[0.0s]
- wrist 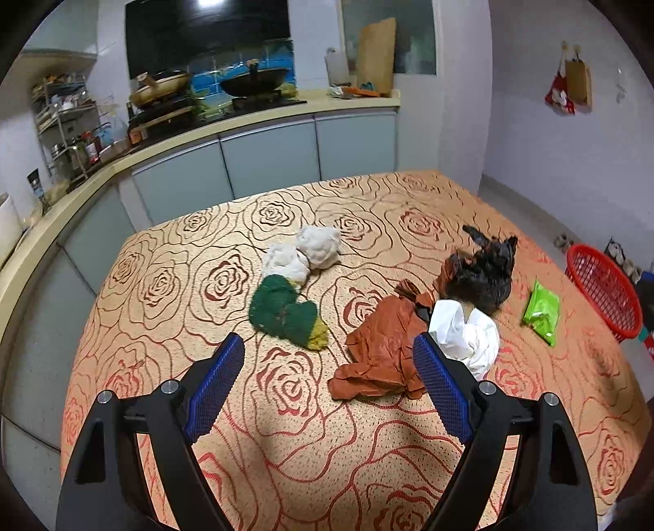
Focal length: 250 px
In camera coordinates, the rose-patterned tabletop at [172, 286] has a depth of 268mm.
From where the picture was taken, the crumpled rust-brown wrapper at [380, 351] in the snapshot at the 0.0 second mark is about 150mm away.
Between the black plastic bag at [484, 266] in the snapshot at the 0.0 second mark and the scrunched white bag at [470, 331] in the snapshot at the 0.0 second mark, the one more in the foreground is the scrunched white bag.
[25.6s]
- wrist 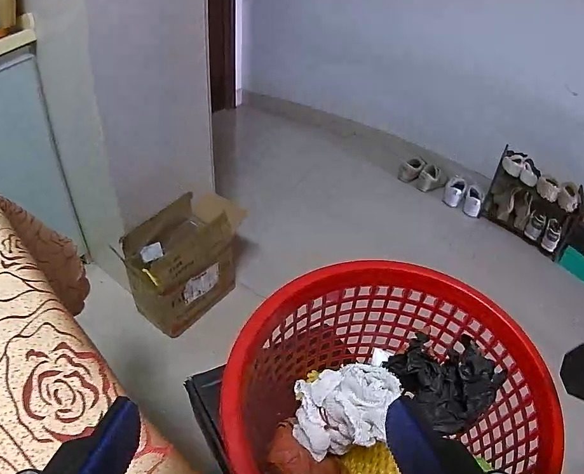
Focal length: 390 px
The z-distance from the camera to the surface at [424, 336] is 243mm.
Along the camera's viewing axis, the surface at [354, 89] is 1901mm out.
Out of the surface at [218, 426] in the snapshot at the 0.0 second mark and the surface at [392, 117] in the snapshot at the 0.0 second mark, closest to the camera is the surface at [218, 426] in the snapshot at the 0.0 second mark.
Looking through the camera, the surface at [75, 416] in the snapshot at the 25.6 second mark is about 156mm away.
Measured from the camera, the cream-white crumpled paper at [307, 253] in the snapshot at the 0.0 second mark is 244mm away.
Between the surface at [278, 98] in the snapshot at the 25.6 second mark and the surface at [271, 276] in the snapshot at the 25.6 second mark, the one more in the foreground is the surface at [271, 276] in the snapshot at the 25.6 second mark.
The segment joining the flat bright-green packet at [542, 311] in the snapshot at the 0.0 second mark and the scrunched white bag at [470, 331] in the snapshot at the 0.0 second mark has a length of 113mm.
